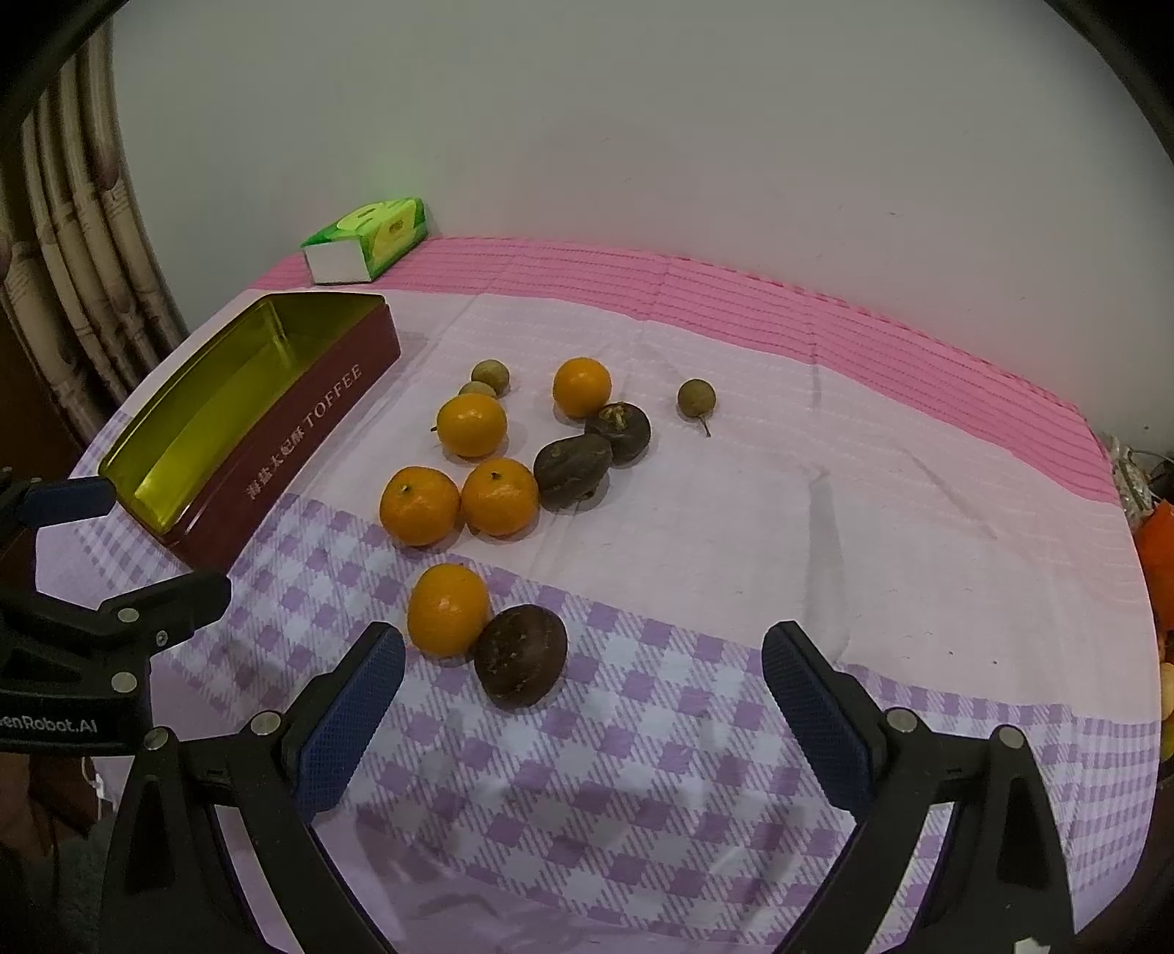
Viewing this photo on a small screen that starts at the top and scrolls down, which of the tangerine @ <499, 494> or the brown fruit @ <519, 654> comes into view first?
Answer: the tangerine
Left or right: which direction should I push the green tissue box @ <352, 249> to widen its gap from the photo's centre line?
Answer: left
